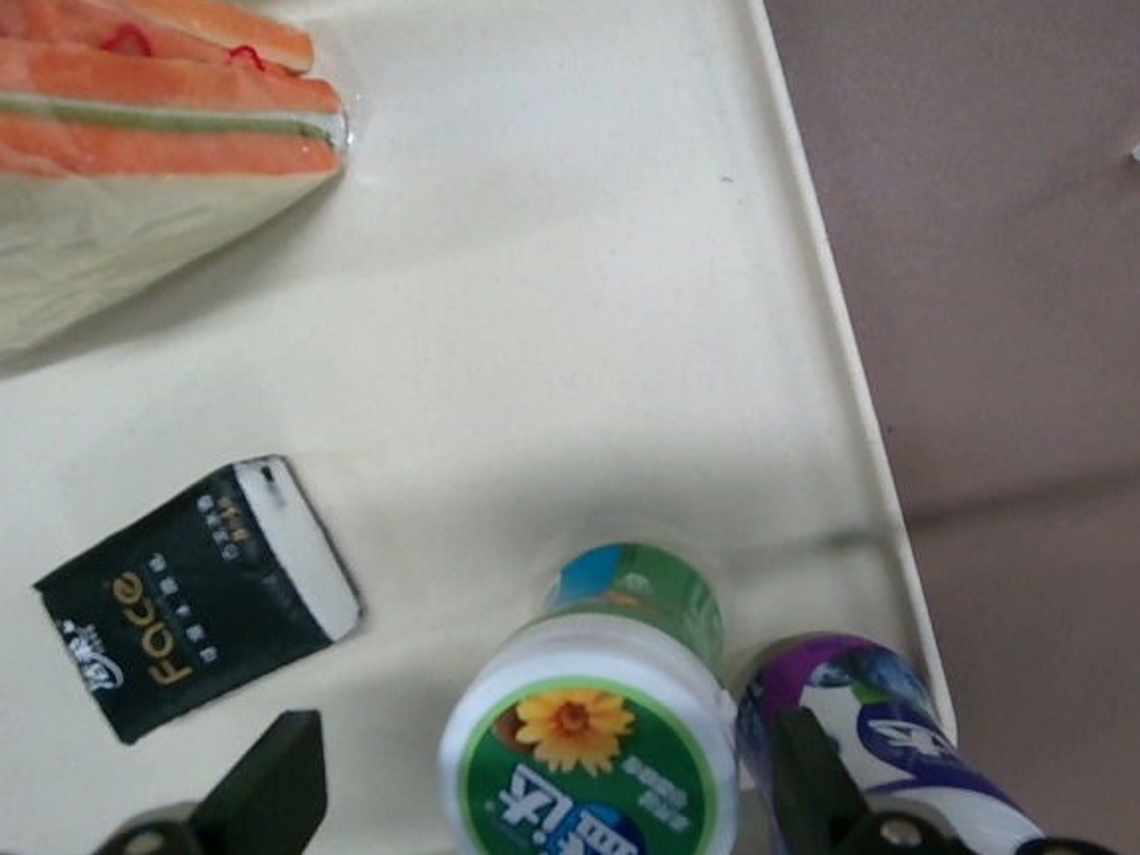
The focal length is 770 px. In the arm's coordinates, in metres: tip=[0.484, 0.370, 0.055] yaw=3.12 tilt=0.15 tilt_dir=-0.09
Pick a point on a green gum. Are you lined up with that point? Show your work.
Green gum: at (595, 758)
Going straight down, the gripper lands at: (555, 715)
Error right in the image ≈ 0.011 m
Error up in the image ≈ 0.001 m
Image right, in the arm's axes = (cos(yaw), sin(yaw)) = (cos(3.12), sin(3.12)) = (-1.000, 0.022)
Image up, in the arm's axes = (-sin(yaw), cos(yaw)) = (-0.022, -1.000)
Move = error right × image right + error up × image up = 0.011 × (-1.000, 0.022) + 0.001 × (-0.022, -1.000) = (-0.011, -0.001) m
Target = tip + move = (0.484, 0.370) + (-0.011, -0.001) = (0.473, 0.369) m
Length of the move = √((-0.011)² + (-0.001)²) = 0.011 m
Lined up (within 0.02 m)? 0.011 < 0.02, so yes
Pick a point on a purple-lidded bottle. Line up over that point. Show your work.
Purple-lidded bottle: at (871, 742)
Going straight down, the gripper lands at: (555, 715)
Error right in the image ≈ 0.062 m
Error up in the image ≈ -0.004 m
Image right, in the arm's axes = (cos(yaw), sin(yaw)) = (cos(3.12), sin(3.12)) = (-1.000, 0.022)
Image up, in the arm's axes = (-sin(yaw), cos(yaw)) = (-0.022, -1.000)
Move = error right × image right + error up × image up = 0.062 × (-1.000, 0.022) + (-0.004) × (-0.022, -1.000) = (-0.062, 0.005) m
Target = tip + move = (0.484, 0.370) + (-0.062, 0.005) = (0.422, 0.375) m
Length of the move = √((-0.062)² + 0.005²) = 0.062 m
Lined up before the move (within 0.02 m)? 0.062 ≥ 0.02, so no
